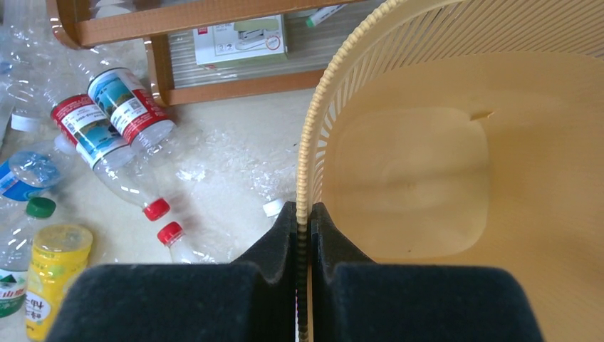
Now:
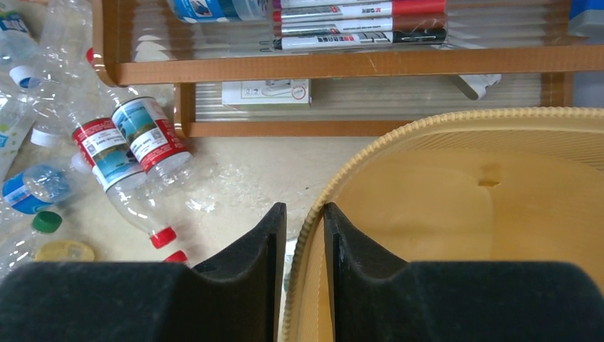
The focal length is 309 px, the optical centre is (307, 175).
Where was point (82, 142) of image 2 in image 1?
[61, 121]
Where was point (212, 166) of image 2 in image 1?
[198, 133]
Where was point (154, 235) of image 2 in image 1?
[147, 207]
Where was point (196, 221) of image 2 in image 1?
[188, 191]
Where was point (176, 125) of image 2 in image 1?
[155, 94]
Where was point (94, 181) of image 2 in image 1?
[81, 161]
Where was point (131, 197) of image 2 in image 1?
[119, 172]
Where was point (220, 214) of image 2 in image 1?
[211, 181]
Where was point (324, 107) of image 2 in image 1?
[302, 59]
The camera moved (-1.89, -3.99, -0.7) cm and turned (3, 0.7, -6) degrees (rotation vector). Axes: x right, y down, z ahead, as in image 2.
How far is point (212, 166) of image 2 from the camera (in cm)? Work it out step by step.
Match in image 1: (198, 133)
Lens distortion: small
Without the rotation = (198, 133) rotated by (-3, -0.7, 6) degrees = (199, 138)
Parallax in y = 138 - 166 = -28 px
Pixels from centre = 138 - 175 = -37 px
Depth = (focal length * move down - pixels from centre * move ahead) / parallax = (309 * (-3.99) - (-37) * (-0.7)) / (-28) = (-1232.91 - 25.9) / (-28) = -1258.81 / (-28) = 45.0 cm
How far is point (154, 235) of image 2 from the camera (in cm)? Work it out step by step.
Match in image 1: (147, 207)
Lens distortion: small
Without the rotation = (147, 207) rotated by (-3, -0.7, 6) degrees = (138, 206)
Parallax in y = 206 - 235 = -29 px
Pixels from centre = 206 - 175 = 31 px
Depth = (focal length * move down - pixels from centre * move ahead) / parallax = (309 * (-3.99) - 31 * (-0.7)) / (-29) = (-1232.91 - (-21.7)) / (-29) = -1211.21 / (-29) = 41.8 cm
